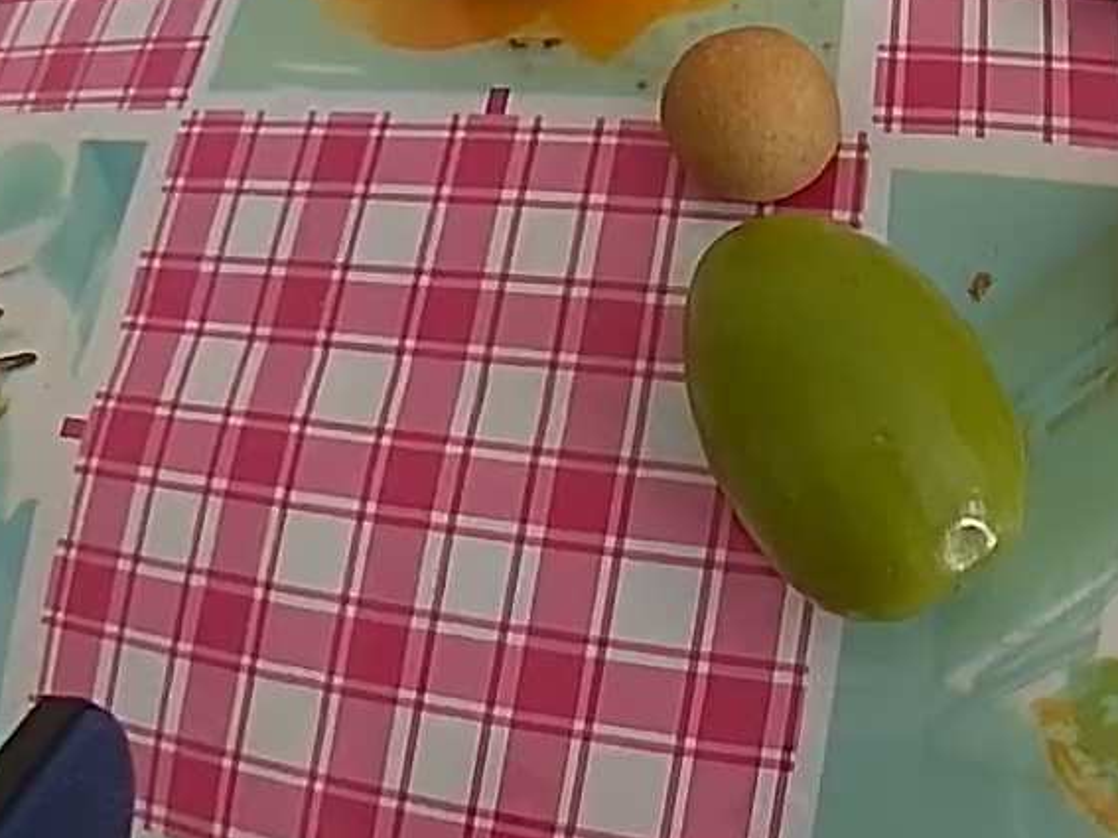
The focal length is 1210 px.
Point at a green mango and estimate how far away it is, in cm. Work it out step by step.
Position in the image: (850, 409)
Edges: (739, 227), (952, 589)
Size in pixels = sqrt((952 - 739)^2 + (589 - 227)^2) = 420 px
True size ≈ 5.2 cm
Depth = focal length * true size / size in pixels = 1210 * 5.2 / 420 = 15.0 cm
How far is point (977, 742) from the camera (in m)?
0.150
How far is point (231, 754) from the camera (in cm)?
17.0
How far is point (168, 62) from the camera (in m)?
0.217
